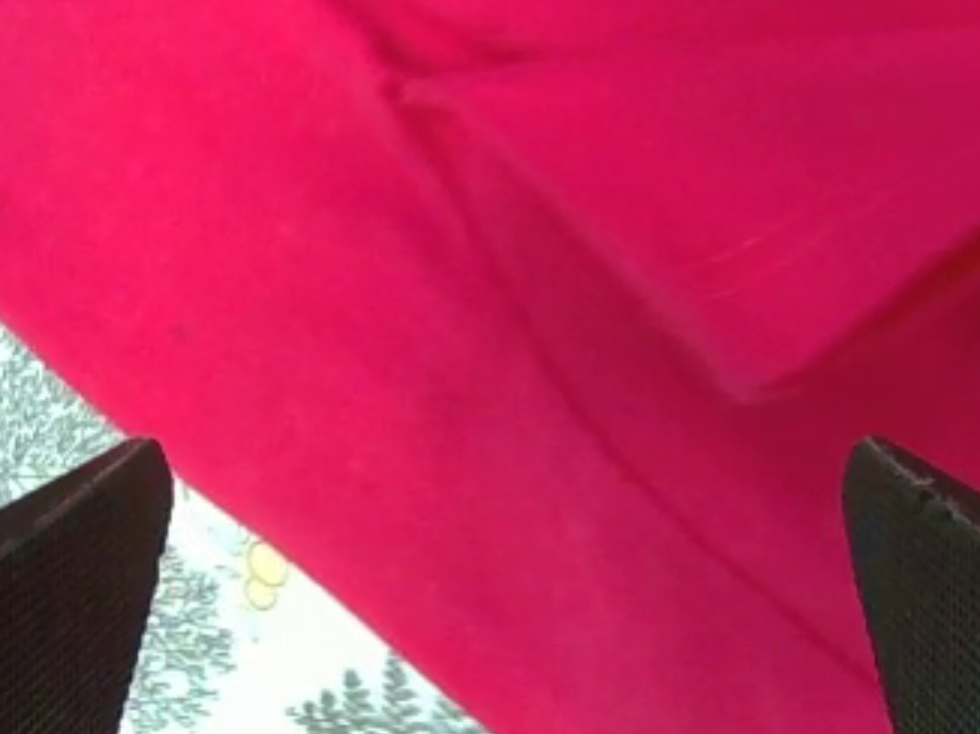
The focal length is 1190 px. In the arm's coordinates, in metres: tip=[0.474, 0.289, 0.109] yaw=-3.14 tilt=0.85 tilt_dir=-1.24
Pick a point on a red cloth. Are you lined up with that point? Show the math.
Red cloth: at (536, 58)
Going straight down, the gripper lands at: (653, 380)
Offset right in the image ≈ -0.023 m
Offset up in the image ≈ 0.060 m
Image right, in the arm's axes = (cos(yaw), sin(yaw)) = (cos(-3.14), sin(-3.14)) = (-1.000, -0.002)
Image up, in the arm's axes = (-sin(yaw), cos(yaw)) = (0.002, -1.000)
Move = offset right × image right + offset up × image up = -0.023 × (-1.000, -0.002) + 0.060 × (0.002, -1.000) = (0.023, -0.060) m
New position = tip + move = (0.474, 0.289) + (0.023, -0.060) = (0.497, 0.229) m
Distance to move = √(0.023² + (-0.060)²) = 0.064 m
Lined up (within 0.02 m)? 0.064 ≥ 0.02, so no
